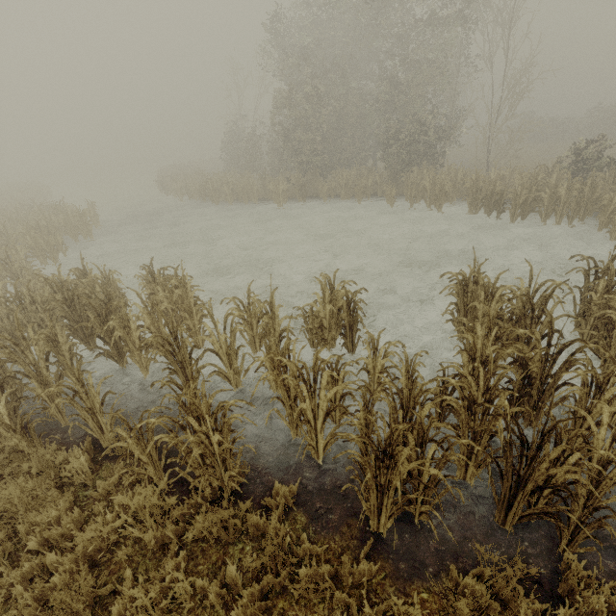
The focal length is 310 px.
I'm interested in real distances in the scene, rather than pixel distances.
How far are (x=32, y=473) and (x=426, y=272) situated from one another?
10.2 m

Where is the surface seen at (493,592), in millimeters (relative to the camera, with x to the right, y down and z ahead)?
(1853, 2844, 3080)

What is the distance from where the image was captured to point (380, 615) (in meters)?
3.05

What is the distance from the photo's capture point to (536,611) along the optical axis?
9.62 feet

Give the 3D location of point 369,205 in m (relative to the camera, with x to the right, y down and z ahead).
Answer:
(3.66, -6.15, 18.47)

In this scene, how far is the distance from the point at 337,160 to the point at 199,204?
36.1 ft

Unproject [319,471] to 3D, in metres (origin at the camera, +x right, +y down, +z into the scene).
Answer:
(0.16, 2.36, 4.46)

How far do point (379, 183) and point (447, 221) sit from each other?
690 centimetres

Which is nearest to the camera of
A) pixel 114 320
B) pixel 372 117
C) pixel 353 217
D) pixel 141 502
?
pixel 141 502

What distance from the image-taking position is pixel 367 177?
18766 mm

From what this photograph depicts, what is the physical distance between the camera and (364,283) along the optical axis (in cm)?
978

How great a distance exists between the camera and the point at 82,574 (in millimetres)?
3316

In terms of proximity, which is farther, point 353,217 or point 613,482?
point 353,217

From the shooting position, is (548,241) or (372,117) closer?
(548,241)

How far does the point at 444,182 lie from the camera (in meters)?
15.3

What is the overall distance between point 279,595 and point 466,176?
63.7 ft

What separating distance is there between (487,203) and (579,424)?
12.9 m

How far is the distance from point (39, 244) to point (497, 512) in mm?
18087

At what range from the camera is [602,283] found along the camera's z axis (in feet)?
18.1

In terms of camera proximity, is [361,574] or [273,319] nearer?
[361,574]

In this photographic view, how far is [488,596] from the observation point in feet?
9.57

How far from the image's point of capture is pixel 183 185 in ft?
83.6

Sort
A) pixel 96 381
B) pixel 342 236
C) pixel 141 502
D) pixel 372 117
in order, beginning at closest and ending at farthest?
pixel 141 502 → pixel 96 381 → pixel 342 236 → pixel 372 117
